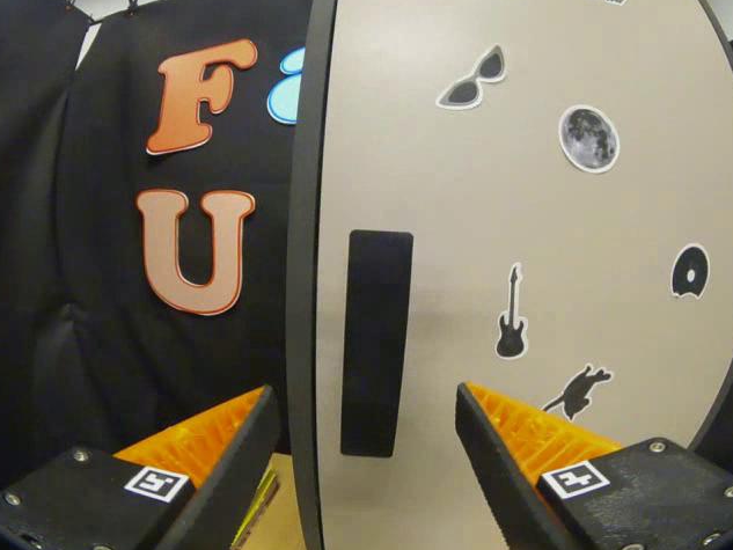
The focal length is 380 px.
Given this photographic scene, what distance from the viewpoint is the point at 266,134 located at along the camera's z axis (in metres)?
0.74

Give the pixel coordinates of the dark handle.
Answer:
(378, 343)

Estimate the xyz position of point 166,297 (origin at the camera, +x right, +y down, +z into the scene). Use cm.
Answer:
(-46.9, 7.1, 80.7)

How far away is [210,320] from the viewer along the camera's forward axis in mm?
807

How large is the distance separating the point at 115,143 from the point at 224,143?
33.5 cm

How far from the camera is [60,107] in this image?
71.0 centimetres

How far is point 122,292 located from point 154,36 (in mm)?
807

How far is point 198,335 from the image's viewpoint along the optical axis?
81.7cm

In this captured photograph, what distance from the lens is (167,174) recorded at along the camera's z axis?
2.524ft

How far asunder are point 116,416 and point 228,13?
1.29m

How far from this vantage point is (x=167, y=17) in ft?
2.37

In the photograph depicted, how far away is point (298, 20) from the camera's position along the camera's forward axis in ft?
2.30

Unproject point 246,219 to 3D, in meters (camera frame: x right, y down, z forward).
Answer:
(-0.254, -0.130, 0.763)

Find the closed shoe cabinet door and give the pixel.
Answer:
[545,265]

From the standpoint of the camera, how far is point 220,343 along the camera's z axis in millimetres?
814

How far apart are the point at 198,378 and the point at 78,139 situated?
0.79 metres
